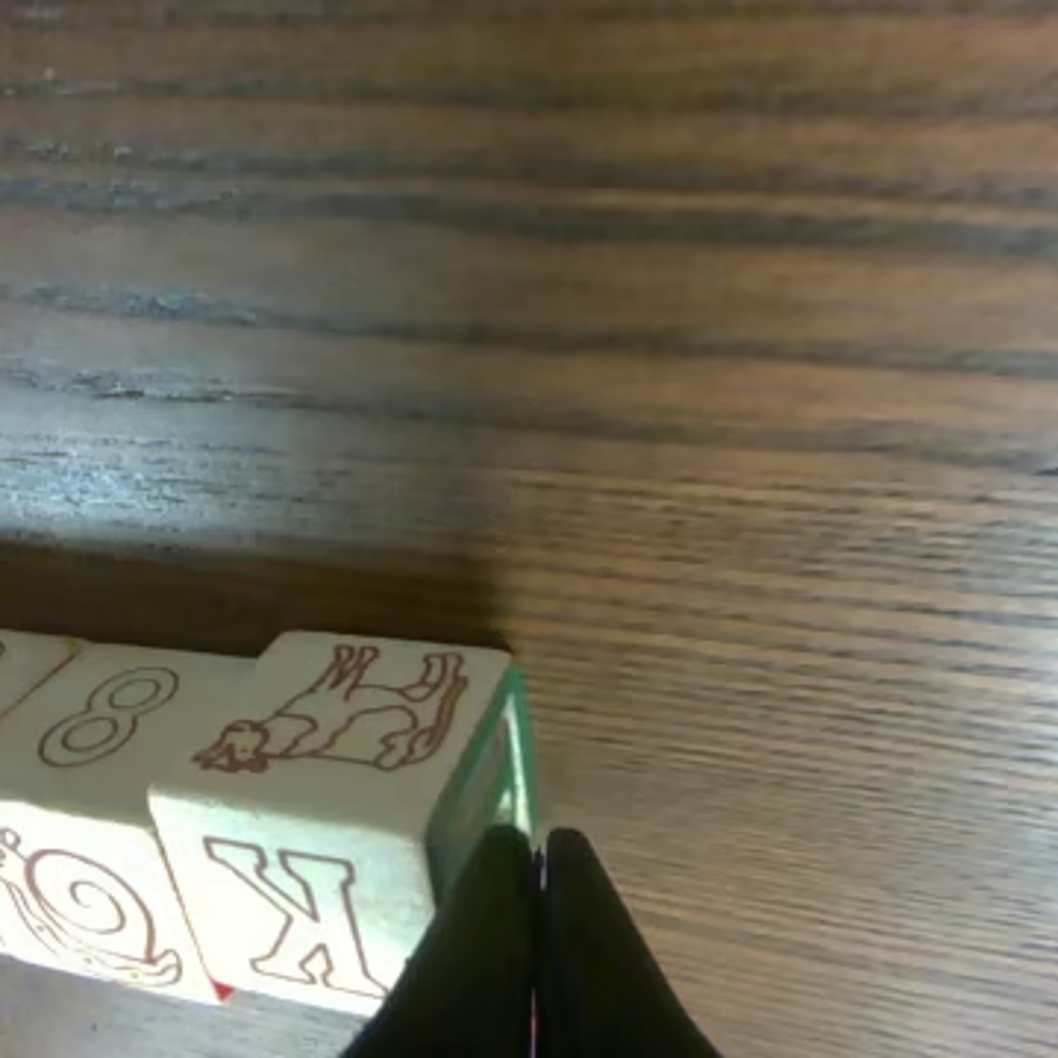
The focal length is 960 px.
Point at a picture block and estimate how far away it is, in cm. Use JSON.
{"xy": [333, 794], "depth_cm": 9.4}
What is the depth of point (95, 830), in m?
0.101
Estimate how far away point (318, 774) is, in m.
0.096
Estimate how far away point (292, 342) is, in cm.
10.0
